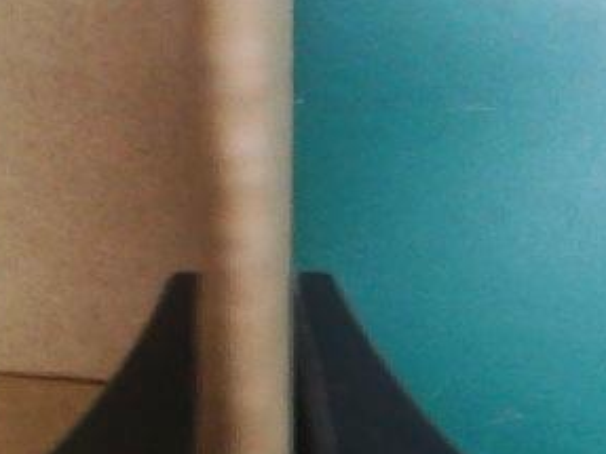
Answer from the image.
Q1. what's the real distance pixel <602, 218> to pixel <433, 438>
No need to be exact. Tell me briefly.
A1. Looks like 9 cm.

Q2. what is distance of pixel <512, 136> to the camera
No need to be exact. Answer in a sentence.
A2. Pixel <512, 136> sits about 17 cm away.

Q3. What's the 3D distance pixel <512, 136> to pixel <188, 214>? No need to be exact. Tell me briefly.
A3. Close to 5 cm.

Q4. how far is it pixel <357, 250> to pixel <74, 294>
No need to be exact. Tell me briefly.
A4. Approximately 5 cm.

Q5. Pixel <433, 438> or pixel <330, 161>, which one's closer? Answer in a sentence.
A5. The closer one is pixel <433, 438>.

